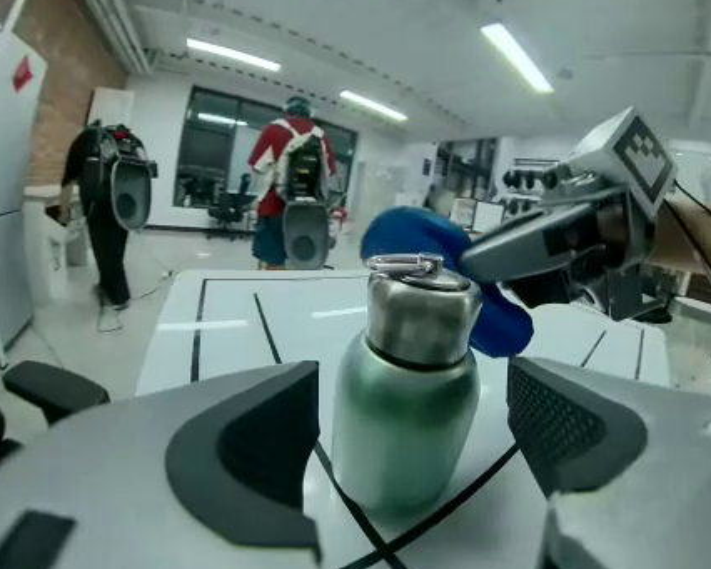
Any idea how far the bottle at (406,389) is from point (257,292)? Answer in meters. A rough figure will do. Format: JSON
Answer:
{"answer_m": 0.4}
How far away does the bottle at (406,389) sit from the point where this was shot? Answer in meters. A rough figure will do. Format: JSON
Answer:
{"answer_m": 0.1}
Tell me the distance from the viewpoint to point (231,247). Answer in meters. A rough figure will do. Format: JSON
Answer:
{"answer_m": 3.9}
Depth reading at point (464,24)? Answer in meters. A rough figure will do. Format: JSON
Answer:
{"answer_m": 1.5}
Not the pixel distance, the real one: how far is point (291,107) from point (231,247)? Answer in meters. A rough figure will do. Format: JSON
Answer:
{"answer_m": 2.9}
